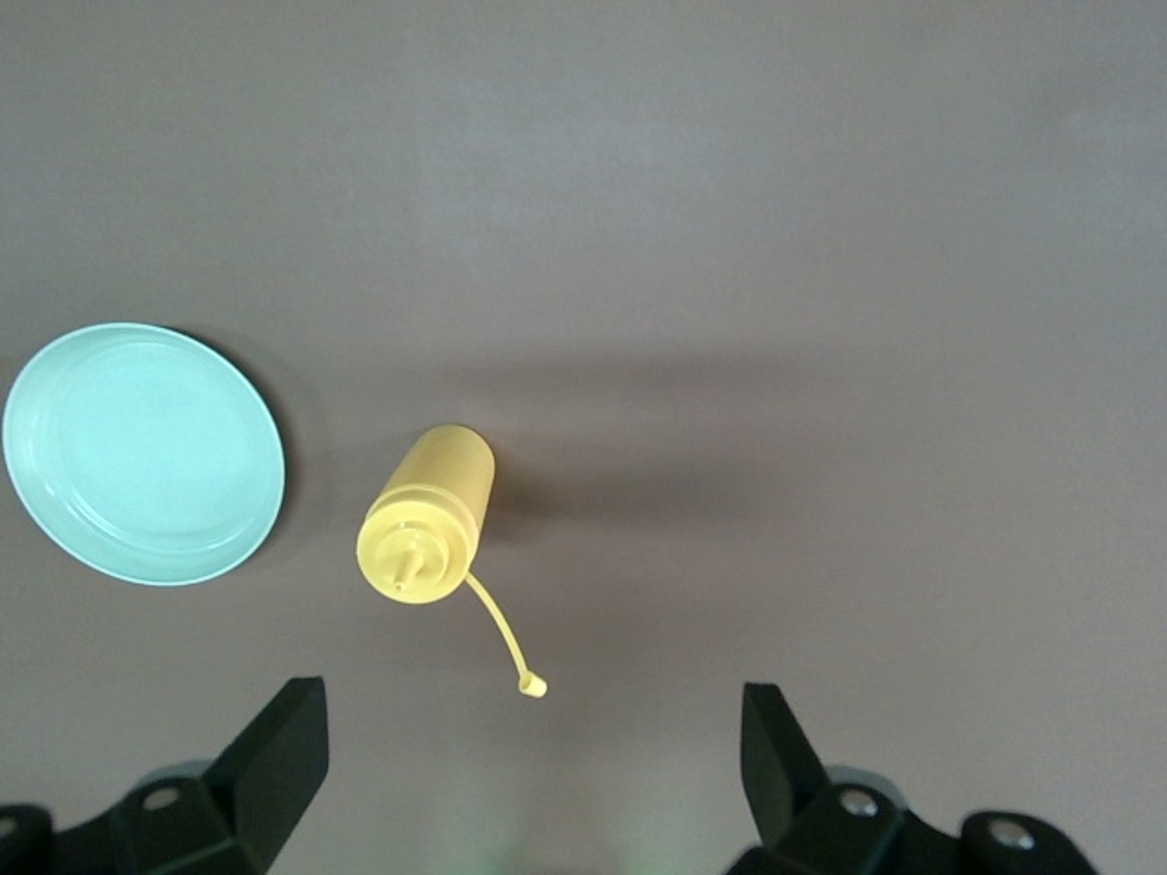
- I'm about to grab the mint-green plate. How wide is it?
- 199mm
